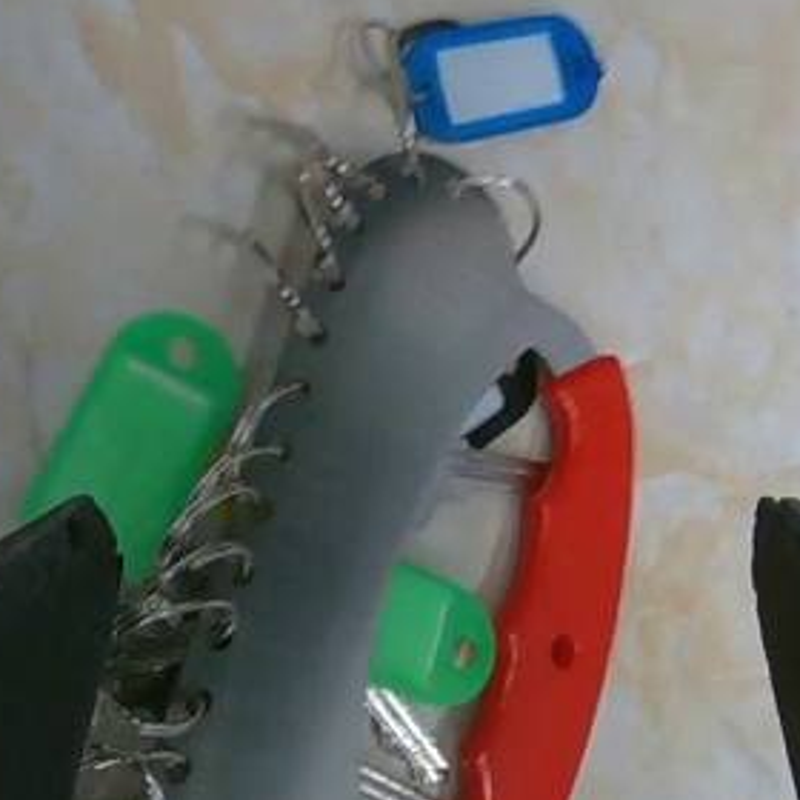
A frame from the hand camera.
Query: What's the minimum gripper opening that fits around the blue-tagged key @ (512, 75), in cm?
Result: 2.2
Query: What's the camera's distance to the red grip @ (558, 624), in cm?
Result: 20.9
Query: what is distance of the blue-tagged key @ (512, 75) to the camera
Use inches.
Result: 8.8
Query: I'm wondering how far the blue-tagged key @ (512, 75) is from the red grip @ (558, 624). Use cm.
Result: 10.8
